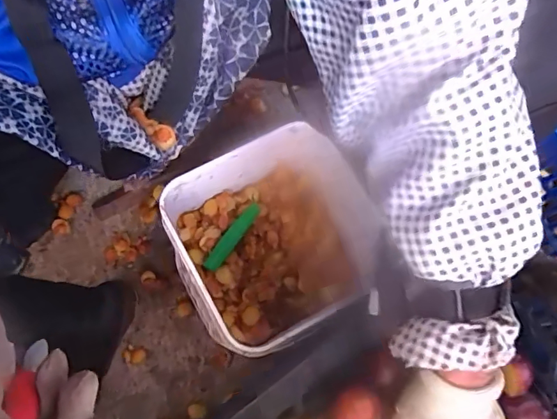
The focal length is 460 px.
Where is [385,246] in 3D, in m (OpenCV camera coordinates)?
(0.130, 0.047, 0.583)

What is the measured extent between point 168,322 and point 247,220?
0.700ft

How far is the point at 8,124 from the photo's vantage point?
13.98 inches

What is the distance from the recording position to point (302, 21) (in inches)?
13.45

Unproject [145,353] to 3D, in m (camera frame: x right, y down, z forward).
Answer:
(-0.198, 0.215, 0.665)

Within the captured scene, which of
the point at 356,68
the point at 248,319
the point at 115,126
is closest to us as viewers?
the point at 356,68

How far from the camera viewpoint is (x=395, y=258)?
1.884 ft

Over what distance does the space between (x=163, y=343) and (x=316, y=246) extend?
276 mm

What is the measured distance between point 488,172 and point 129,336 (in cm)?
54.9

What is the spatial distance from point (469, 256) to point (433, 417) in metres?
0.12

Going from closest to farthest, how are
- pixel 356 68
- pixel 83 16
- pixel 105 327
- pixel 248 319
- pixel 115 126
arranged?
pixel 356 68, pixel 83 16, pixel 115 126, pixel 248 319, pixel 105 327

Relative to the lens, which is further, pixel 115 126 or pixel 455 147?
pixel 115 126

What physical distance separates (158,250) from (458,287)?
1.650 feet

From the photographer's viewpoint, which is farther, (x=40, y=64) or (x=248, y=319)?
(x=248, y=319)

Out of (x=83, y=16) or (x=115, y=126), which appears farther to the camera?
(x=115, y=126)

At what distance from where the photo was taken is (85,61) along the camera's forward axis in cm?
39.5

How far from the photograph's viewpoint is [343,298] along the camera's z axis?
59.1 cm

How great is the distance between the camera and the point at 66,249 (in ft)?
2.27

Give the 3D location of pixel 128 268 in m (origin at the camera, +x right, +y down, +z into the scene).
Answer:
(-0.239, 0.094, 0.710)

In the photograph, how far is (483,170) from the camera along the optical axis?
312 millimetres

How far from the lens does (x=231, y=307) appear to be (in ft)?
1.90

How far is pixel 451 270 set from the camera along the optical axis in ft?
1.07

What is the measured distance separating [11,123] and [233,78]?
8.02 inches
